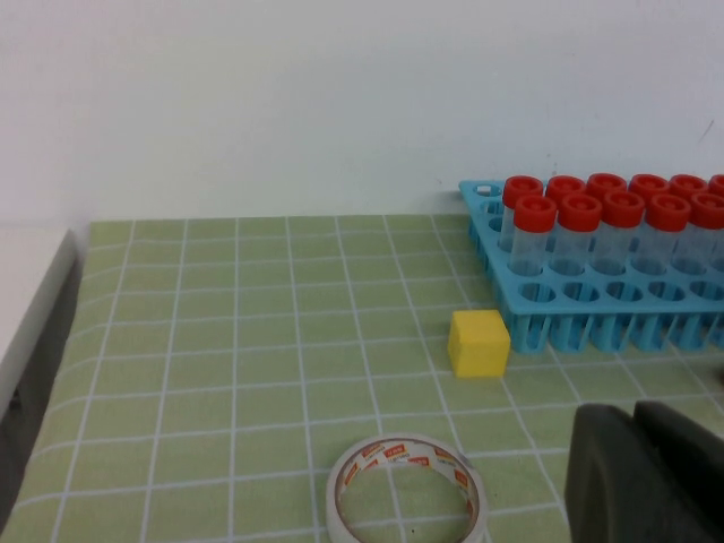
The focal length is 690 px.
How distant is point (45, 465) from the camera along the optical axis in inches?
16.44

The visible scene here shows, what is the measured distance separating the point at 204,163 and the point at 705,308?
0.434 m

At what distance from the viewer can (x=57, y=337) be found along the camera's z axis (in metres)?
0.633

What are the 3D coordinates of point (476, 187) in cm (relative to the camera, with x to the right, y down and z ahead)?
(10.5, -8.5, 64.3)

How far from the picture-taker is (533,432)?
17.87 inches

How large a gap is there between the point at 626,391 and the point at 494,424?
10.6 centimetres

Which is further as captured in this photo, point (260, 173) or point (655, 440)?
point (260, 173)

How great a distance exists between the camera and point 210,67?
1.916ft

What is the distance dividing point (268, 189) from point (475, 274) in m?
0.212

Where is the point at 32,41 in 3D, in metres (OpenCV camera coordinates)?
(-0.266, -0.191, 0.556)

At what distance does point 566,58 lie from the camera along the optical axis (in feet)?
2.014

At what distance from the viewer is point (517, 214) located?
497 mm

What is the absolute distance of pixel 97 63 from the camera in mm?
573

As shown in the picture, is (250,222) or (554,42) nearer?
(554,42)

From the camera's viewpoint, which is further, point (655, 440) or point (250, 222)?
point (250, 222)

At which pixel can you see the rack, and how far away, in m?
[532, 309], 0.485 m

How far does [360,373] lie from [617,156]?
364 mm

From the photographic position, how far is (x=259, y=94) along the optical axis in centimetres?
60.2
